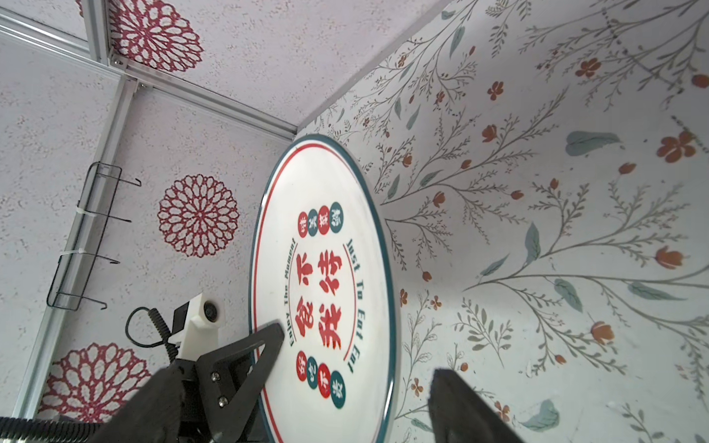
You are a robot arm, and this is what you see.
Question: Any idea how far pixel (520, 27) is from pixel (669, 223) (cm)? Answer in a sentence.
Answer: I'd say 19.9 cm.

Question: Which is closer to where the photo was taken from, pixel (520, 27) or pixel (137, 440)? Answer in a sentence.
Answer: The nearer one is pixel (137, 440).

Question: I need the actual distance from pixel (25, 74) to pixel (137, 440), not the on-screen one. (in cm) Answer in a sentence.
Answer: I get 77.8 cm.

